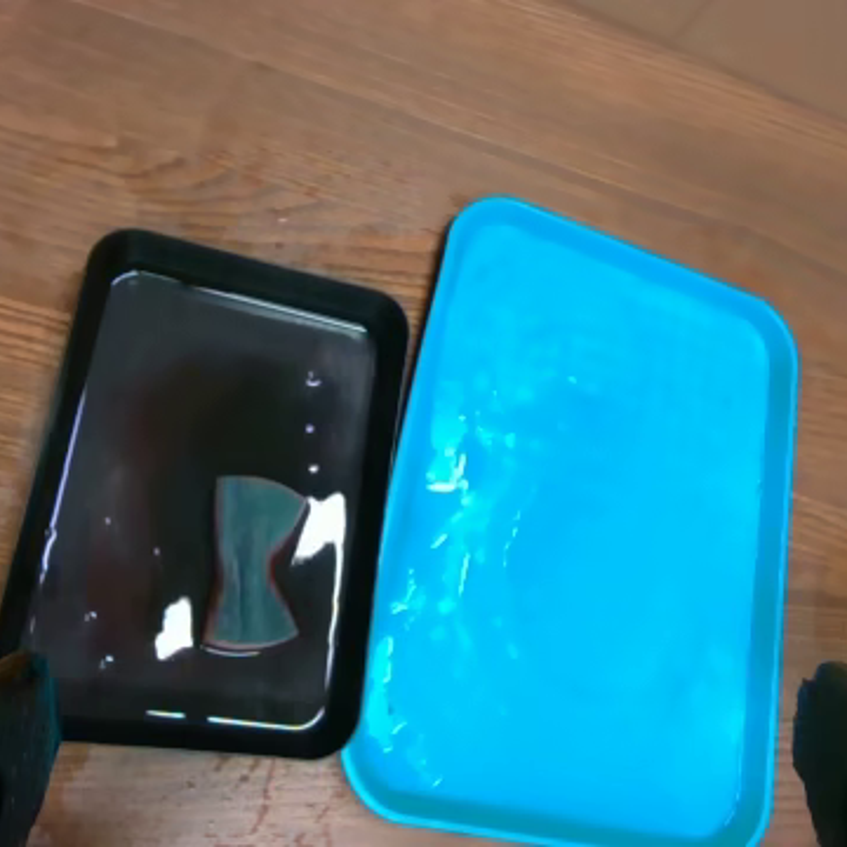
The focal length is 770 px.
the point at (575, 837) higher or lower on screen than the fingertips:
lower
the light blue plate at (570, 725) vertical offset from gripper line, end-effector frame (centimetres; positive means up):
-31.5
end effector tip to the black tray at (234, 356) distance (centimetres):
39.7
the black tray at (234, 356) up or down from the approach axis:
down
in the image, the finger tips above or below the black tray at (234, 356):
below
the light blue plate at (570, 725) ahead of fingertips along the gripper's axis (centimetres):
28.3
